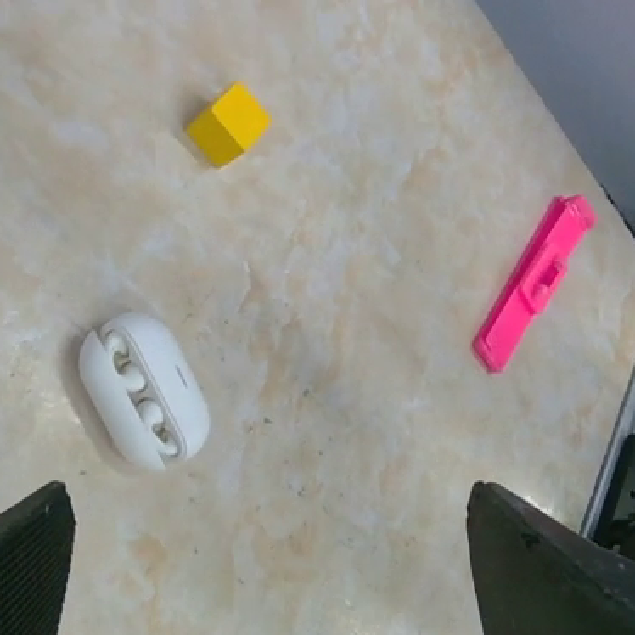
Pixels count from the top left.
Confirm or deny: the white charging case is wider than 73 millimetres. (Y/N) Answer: N
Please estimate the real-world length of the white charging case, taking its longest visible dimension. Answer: Around 66 millimetres long.
